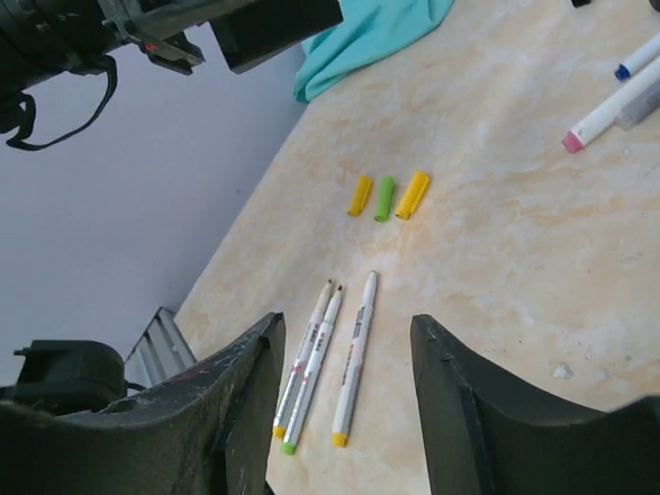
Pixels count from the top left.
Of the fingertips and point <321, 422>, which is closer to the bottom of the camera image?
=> Point <321, 422> is nearer the bottom of the camera image than the fingertips.
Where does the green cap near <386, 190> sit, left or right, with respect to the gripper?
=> Right!
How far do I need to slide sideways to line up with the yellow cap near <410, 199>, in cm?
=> For the yellow cap near <410, 199>: 4.5 centimeters right.
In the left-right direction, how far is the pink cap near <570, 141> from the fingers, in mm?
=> 131 millimeters right, more or less.
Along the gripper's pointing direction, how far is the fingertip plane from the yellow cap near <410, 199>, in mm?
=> Roughly 186 millimeters ahead of the tips.
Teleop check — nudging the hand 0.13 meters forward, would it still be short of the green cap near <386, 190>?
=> yes
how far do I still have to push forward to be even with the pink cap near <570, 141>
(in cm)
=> Estimated 15.0 centimeters.
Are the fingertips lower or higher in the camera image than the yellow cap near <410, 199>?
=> The fingertips are lower in the camera image.
